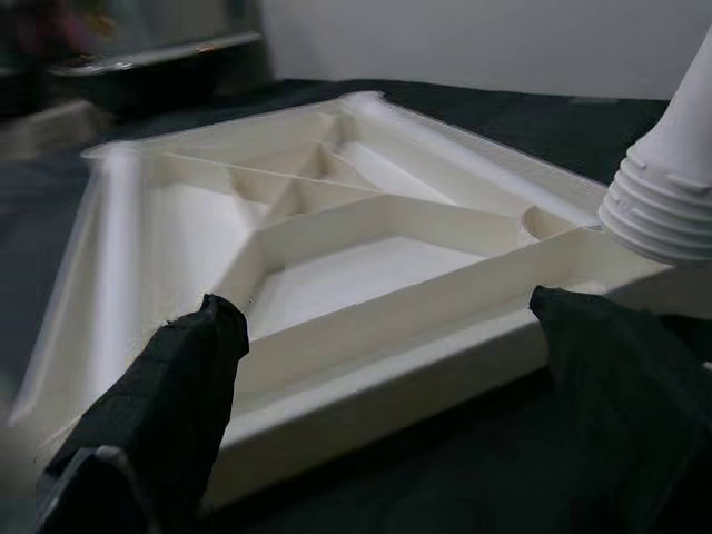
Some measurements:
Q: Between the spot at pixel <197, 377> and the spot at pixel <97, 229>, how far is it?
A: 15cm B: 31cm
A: B
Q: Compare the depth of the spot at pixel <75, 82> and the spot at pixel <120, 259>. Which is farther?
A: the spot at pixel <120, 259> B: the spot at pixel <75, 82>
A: B
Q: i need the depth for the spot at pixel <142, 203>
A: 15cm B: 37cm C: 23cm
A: B
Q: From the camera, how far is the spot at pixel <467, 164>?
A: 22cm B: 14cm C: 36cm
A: C
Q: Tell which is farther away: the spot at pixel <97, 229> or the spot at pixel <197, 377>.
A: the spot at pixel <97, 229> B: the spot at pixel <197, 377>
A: A
